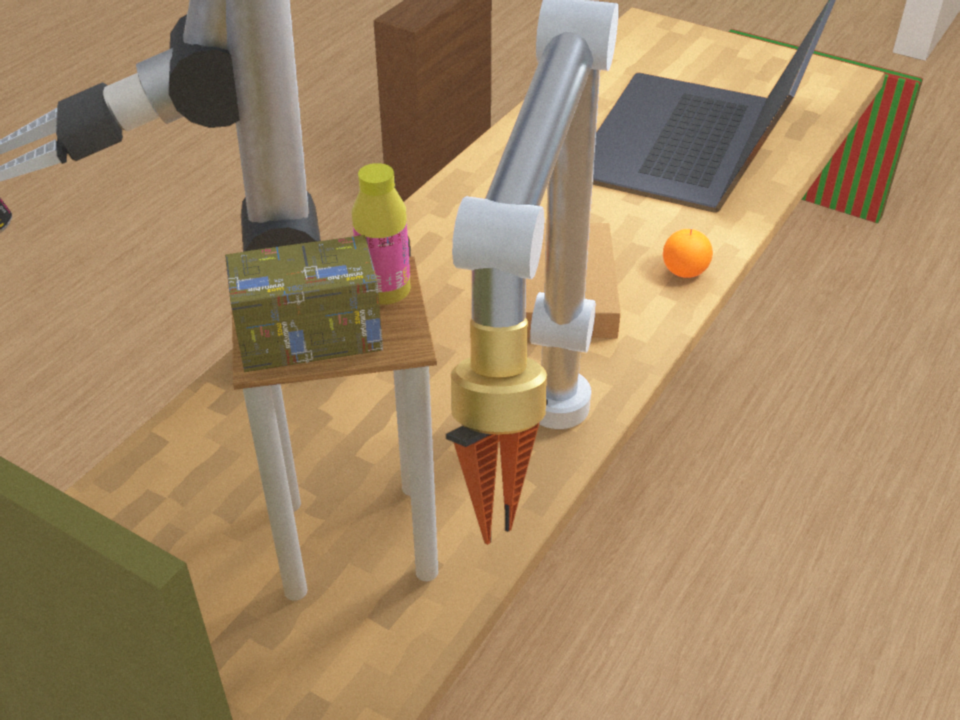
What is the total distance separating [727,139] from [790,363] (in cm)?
98.8

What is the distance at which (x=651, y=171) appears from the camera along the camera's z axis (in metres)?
1.72

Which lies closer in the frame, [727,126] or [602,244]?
[602,244]

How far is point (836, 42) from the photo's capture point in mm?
3837

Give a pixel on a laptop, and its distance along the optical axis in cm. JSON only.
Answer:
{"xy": [692, 133], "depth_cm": 180.3}

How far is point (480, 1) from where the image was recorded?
283.6 cm

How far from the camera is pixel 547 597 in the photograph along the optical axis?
215.6 cm

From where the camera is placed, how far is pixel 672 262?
4.985ft

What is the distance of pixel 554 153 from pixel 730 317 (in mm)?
1918

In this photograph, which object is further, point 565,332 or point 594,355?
point 594,355

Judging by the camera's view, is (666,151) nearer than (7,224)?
No

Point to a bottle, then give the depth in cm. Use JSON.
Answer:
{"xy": [383, 230], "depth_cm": 95.6}

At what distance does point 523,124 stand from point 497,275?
5.37 inches

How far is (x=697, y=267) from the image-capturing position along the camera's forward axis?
1.51 metres

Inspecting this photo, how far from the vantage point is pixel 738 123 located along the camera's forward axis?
5.990ft

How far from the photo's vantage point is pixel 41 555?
2.190 ft

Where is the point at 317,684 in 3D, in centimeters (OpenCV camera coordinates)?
(-15.8, 31.6, 108.4)

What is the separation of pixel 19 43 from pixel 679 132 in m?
2.89

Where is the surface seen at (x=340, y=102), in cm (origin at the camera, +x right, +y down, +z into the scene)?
(-44.4, -82.0, 354.5)
